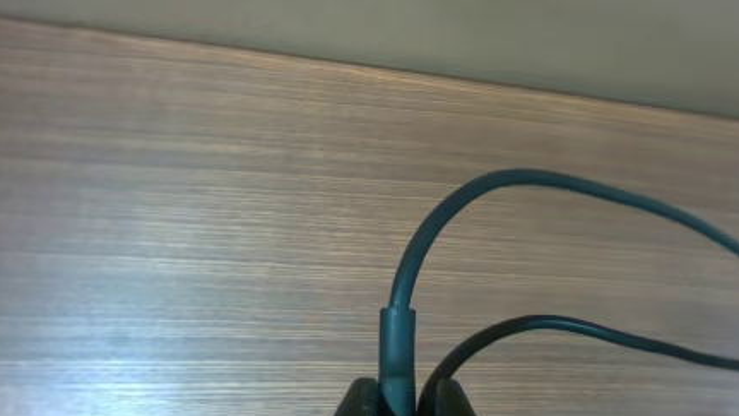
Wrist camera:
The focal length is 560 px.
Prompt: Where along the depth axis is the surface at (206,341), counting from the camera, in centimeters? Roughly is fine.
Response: 38

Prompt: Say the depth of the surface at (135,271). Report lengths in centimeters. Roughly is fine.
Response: 40

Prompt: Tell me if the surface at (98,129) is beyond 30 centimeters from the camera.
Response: yep

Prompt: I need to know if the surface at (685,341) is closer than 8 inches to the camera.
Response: nope

